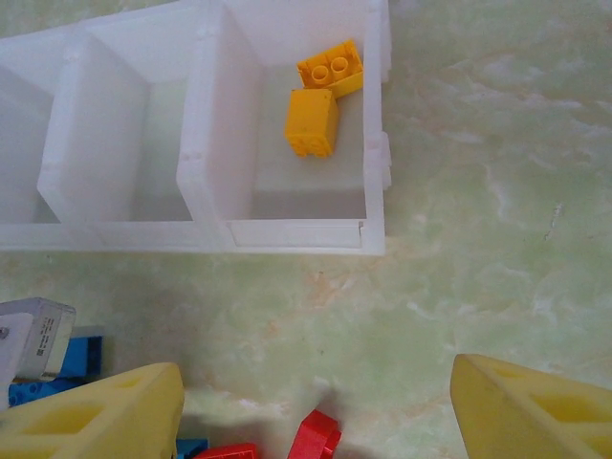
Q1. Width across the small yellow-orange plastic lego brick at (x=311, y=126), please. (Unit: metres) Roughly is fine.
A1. Around 0.04 m, I'd say.

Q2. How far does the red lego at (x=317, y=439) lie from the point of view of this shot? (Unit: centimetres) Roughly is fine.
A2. About 23 cm.

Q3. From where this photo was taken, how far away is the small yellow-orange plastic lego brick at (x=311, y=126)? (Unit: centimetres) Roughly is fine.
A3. The small yellow-orange plastic lego brick at (x=311, y=126) sits about 27 cm away.

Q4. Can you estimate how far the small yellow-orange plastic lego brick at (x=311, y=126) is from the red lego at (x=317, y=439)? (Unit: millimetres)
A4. Looks like 210 mm.

